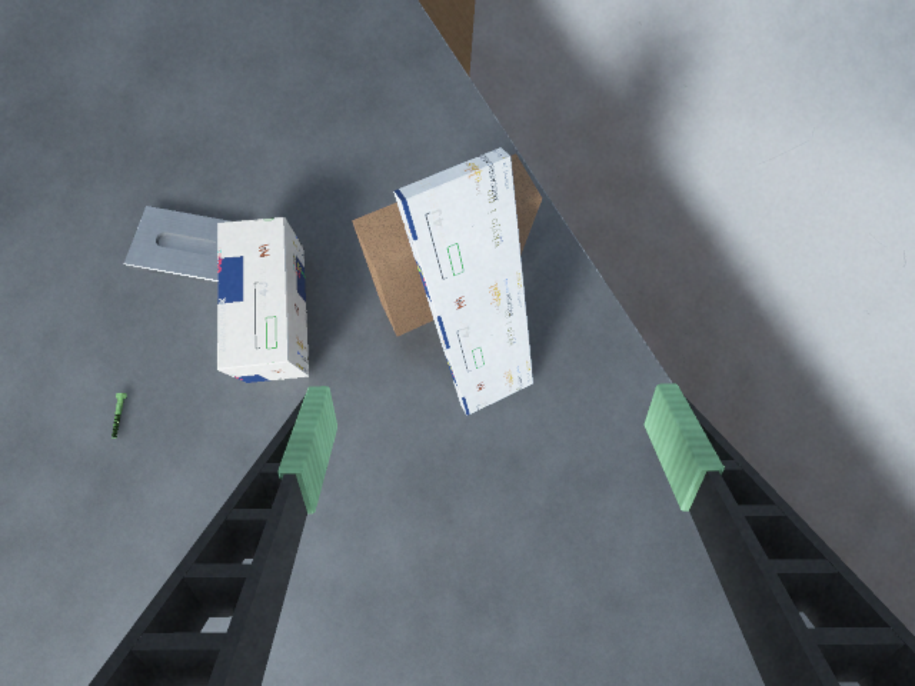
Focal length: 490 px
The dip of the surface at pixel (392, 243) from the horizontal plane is 0 degrees.
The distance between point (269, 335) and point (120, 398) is 13 centimeters.
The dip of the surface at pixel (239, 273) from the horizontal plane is 0 degrees.
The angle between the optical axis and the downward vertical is 15 degrees.
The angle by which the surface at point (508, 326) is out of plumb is 28 degrees.
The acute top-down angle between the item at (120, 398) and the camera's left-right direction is 90 degrees.
